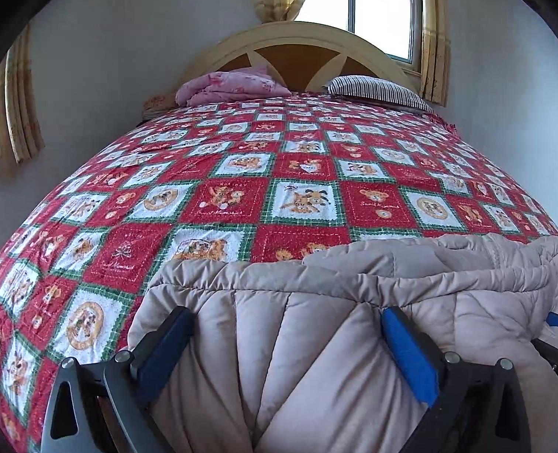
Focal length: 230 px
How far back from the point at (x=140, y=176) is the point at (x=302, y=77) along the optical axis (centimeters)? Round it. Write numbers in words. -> Ninety-three centimetres.
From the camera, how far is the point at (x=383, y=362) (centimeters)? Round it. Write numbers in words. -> Eight centimetres.
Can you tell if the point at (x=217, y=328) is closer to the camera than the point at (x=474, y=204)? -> Yep.
